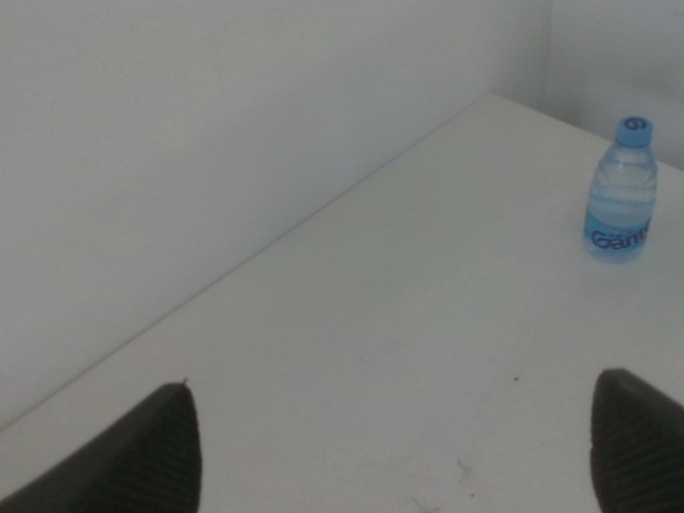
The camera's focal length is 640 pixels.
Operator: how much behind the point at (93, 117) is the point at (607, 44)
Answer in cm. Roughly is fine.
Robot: 33 cm.
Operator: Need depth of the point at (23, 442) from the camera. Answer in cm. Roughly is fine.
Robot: 67 cm.
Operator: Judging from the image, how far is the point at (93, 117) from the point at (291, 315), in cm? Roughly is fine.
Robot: 29 cm.
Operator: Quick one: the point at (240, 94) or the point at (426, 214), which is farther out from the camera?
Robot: The point at (426, 214).
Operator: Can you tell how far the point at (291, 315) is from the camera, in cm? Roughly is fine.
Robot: 73 cm.
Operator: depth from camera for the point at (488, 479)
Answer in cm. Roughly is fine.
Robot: 56 cm.
